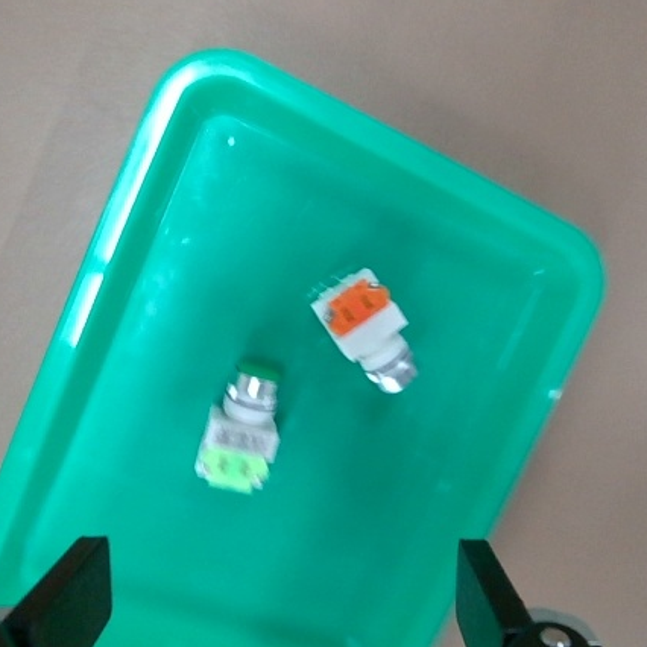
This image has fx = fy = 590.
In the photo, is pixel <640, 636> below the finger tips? yes
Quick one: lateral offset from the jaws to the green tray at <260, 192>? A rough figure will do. left 1in
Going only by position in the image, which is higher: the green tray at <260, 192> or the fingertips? the green tray at <260, 192>
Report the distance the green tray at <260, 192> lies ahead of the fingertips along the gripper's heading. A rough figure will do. roughly 6in
